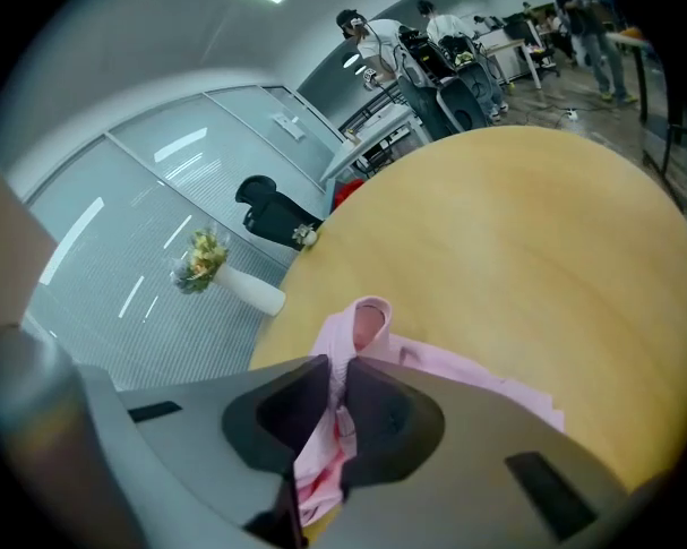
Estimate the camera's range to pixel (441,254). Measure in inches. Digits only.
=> 8.9
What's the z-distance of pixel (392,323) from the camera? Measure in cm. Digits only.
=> 22.8
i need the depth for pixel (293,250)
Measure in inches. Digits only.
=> 50.7
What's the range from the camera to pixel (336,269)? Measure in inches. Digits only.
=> 16.5
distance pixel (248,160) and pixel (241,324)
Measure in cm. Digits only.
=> 134.0
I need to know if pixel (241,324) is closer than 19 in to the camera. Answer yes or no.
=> no
